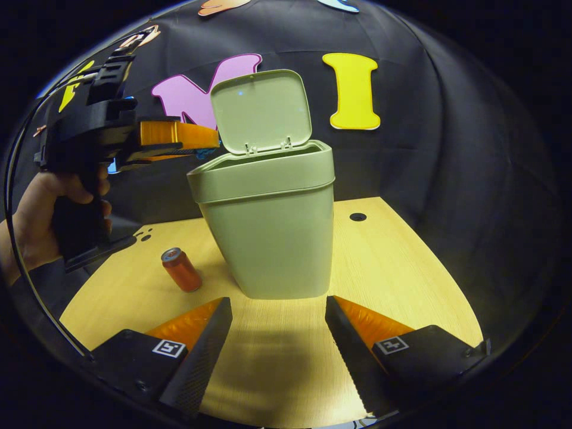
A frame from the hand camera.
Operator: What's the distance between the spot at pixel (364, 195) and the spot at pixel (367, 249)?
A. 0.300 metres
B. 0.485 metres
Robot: A. 0.300 metres
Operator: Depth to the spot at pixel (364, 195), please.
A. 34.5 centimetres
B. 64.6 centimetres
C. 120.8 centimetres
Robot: B. 64.6 centimetres
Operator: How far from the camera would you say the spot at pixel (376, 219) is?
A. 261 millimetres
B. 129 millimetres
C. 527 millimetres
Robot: C. 527 millimetres
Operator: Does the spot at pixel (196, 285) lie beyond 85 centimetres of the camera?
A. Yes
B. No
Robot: B. No
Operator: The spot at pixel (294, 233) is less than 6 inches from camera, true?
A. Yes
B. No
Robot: B. No
